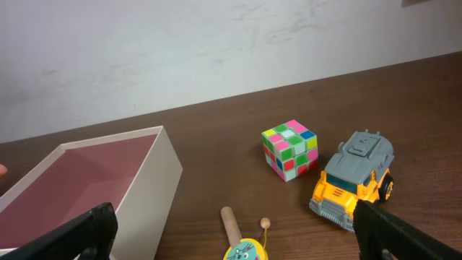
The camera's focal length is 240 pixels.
In image terms, is the multicoloured puzzle cube left of the end effector? -> no
Check whether the yellow toy truck sits less than 95mm away from the jaw tips. -> no
distance camera the multicoloured puzzle cube
Measure in millimetres. Roughly is fine. Answer in a sentence. -> The distance between the lens and the multicoloured puzzle cube is 313mm.
